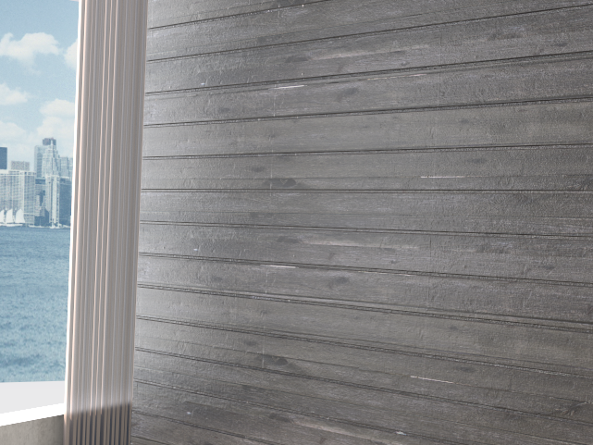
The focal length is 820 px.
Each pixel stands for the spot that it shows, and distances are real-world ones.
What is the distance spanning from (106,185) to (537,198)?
206 cm

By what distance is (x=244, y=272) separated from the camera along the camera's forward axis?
115 inches

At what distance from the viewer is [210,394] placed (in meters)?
3.01

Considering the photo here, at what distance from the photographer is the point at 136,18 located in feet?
12.6

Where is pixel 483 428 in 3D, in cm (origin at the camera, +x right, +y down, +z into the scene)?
(55, 61, 240)

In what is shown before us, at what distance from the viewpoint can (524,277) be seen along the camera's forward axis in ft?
7.72

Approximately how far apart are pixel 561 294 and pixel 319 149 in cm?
93

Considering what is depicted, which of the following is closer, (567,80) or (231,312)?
(567,80)

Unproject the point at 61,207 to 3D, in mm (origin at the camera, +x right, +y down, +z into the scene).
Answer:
(-9088, -571, 31523)

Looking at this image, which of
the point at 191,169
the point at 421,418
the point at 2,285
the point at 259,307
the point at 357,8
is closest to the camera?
the point at 421,418

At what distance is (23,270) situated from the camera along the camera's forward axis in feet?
101

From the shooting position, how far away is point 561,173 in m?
2.31

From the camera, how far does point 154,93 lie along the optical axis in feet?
10.6

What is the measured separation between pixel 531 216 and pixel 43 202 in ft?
101

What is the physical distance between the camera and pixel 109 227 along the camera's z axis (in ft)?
12.3

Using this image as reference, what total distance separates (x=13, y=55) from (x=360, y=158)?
101ft

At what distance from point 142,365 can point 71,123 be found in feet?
98.2

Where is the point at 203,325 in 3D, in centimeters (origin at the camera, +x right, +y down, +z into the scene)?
(-35, 38, 304)

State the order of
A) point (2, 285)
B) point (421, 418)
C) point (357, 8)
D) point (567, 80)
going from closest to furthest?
1. point (567, 80)
2. point (421, 418)
3. point (357, 8)
4. point (2, 285)

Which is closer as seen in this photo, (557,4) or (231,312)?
(557,4)

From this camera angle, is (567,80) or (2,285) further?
(2,285)

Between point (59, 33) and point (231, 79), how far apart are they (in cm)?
3061

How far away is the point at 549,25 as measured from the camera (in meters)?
2.35
